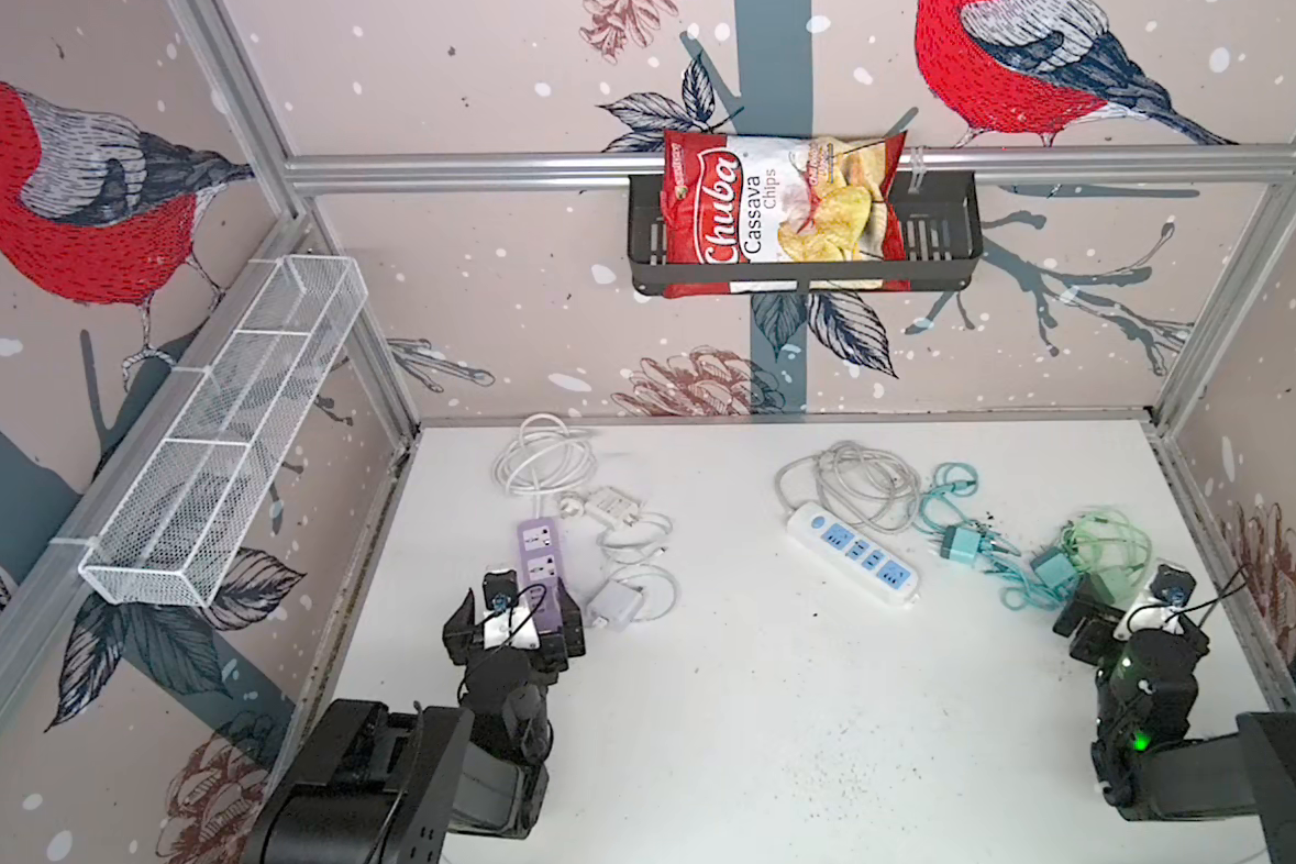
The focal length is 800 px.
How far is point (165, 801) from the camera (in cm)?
77.2
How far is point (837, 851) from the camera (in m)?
0.834
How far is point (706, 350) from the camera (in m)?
1.214
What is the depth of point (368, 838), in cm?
45.3
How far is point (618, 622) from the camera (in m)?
0.984
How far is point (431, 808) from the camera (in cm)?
48.2
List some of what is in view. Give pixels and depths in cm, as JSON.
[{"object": "white purple strip cord", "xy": [554, 460], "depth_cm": 119.1}, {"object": "white charger adapter", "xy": [613, 501], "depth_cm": 111.1}, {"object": "white wire shelf", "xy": [178, 524], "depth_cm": 72.1}]
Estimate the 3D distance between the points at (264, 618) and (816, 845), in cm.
68.3
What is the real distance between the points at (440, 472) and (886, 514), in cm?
65.9
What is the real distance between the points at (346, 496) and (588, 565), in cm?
41.3
